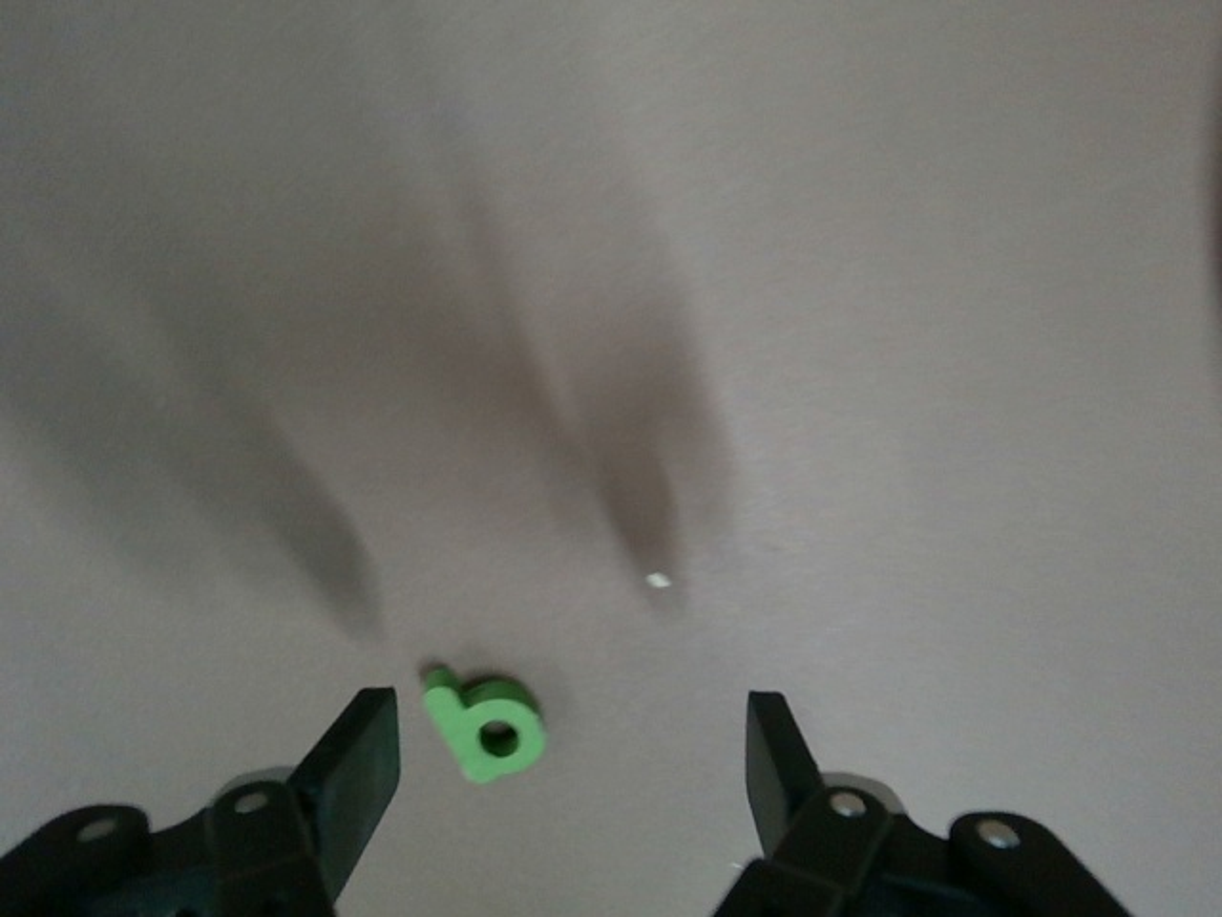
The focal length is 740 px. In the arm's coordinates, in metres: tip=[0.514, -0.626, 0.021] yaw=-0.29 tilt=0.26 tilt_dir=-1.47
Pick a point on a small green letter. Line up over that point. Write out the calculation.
Small green letter: at (489, 725)
Where the gripper would land: (565, 672)
Error right in the picture: about -0.020 m
Error up in the picture: about -0.013 m
Picture right, in the arm's axes = (cos(yaw), sin(yaw)) = (cos(-0.29), sin(-0.29)) = (0.958, -0.286)
Picture up, in the arm's axes = (-sin(yaw), cos(yaw)) = (0.286, 0.958)
Move = error right * picture right + error up * picture up = -0.020 * (0.958, -0.286) + (-0.013) * (0.286, 0.958) = (-0.023, -0.007) m
New position = tip + move = (0.514, -0.626) + (-0.023, -0.007) = (0.491, -0.633) m
Length of the move = sqrt((-0.023)^2 + (-0.007)^2) = 0.024 m
Lined up to begin with (within 0.02 m)? 0.024 >= 0.02, so no
